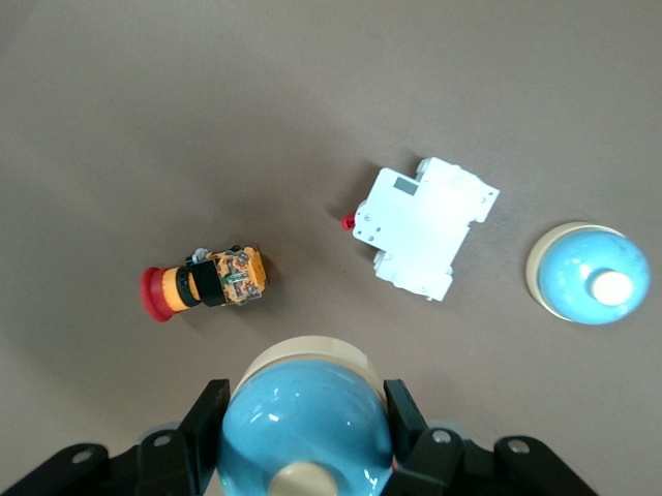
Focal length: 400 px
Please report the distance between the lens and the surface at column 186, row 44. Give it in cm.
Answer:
I'd say 25.7 cm.
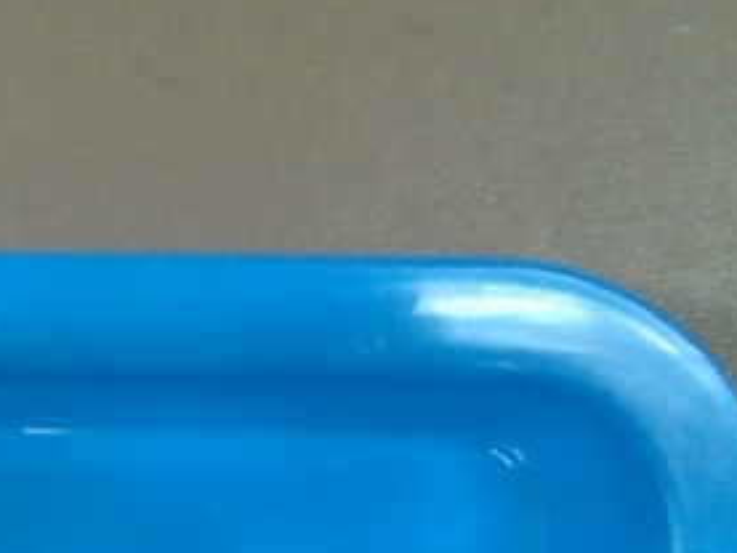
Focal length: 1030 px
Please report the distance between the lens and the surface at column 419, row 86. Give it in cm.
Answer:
I'd say 16.5 cm.
